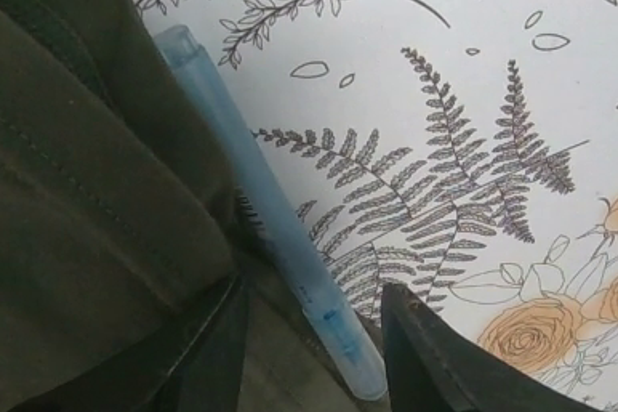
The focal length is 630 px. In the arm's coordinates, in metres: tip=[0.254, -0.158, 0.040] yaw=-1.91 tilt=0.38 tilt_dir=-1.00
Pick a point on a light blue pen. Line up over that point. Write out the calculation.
Light blue pen: at (327, 308)
Spot straight below the gripper: (298, 256)
Offset right in the picture ≈ 0.007 m
Offset up in the picture ≈ -0.018 m
Picture right, in the arm's axes = (cos(yaw), sin(yaw)) = (cos(-1.91), sin(-1.91)) = (-0.333, -0.943)
Picture up, in the arm's axes = (-sin(yaw), cos(yaw)) = (0.943, -0.333)
Move = offset right * picture right + offset up * picture up = 0.007 * (-0.333, -0.943) + (-0.018) * (0.943, -0.333) = (-0.019, -0.001) m
New position = tip + move = (0.254, -0.158) + (-0.019, -0.001) = (0.235, -0.159) m
Distance to move = sqrt((-0.019)^2 + (-0.001)^2) = 0.019 m
Lined up already (within 0.02 m)? 0.019 < 0.02, so yes
